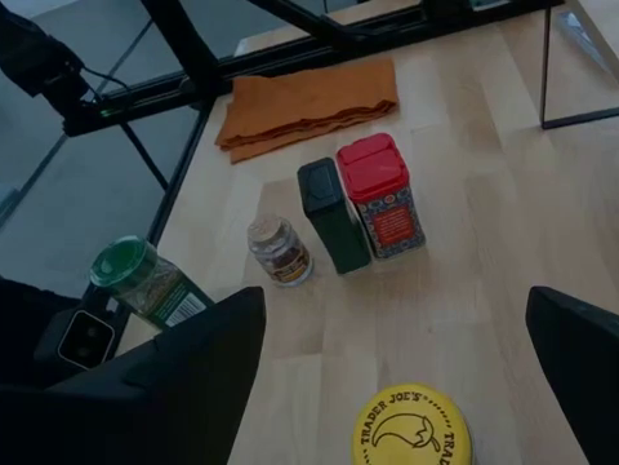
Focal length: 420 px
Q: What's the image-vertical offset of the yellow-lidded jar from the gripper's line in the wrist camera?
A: Looks like 75 mm down.
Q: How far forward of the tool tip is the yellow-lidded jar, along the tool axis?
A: Something like 36 mm.
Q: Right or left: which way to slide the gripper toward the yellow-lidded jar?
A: For the yellow-lidded jar, it's right.
